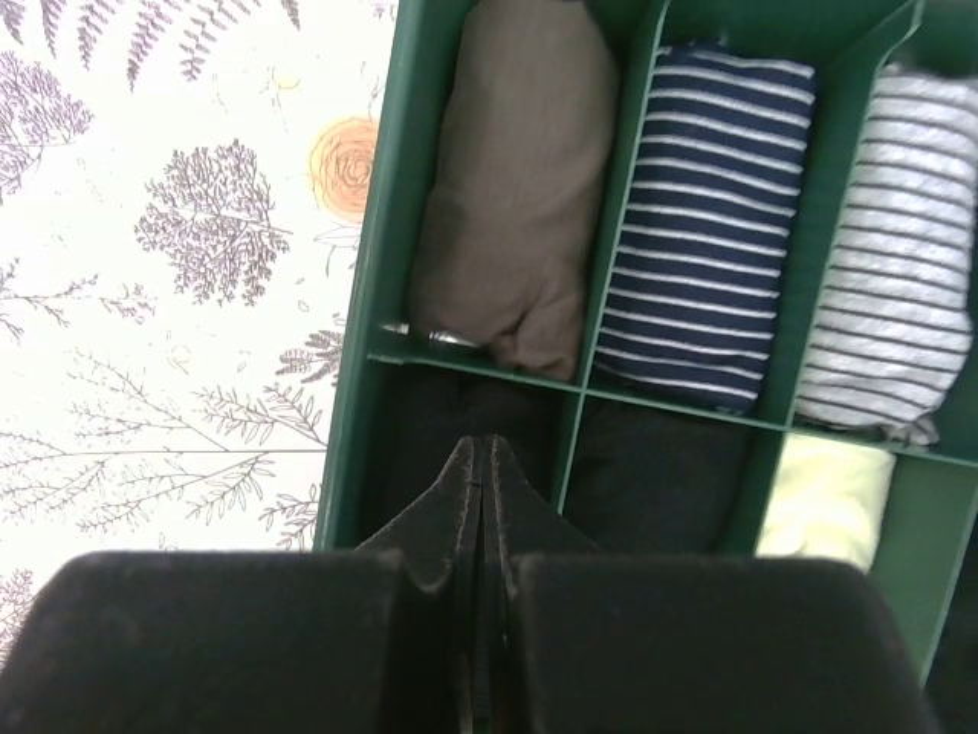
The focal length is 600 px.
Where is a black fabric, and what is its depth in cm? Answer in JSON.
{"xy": [657, 474], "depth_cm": 17.9}
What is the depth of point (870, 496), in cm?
19.9
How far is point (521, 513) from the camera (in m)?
0.10
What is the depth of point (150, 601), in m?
0.03
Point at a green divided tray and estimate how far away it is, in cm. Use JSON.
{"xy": [844, 37], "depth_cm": 16.3}
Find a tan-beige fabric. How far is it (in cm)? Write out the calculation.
Position in the image: (527, 129)
Edges: (437, 169), (600, 195)
Size in the image = sqrt((600 - 437)**2 + (195 - 169)**2) = 165 px
Real size ~ 4.9 cm
Distance from the camera = focal length * real size / size in the image = 600 * 4.9 / 165 = 17.8 cm
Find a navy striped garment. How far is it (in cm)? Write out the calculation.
Position in the image: (691, 309)
Edges: (673, 394), (743, 59)
Size in the image = sqrt((743 - 673)**2 + (394 - 59)**2) = 342 px
Real size ~ 9.7 cm
Distance from the camera = focal length * real size / size in the image = 600 * 9.7 / 342 = 17.0 cm
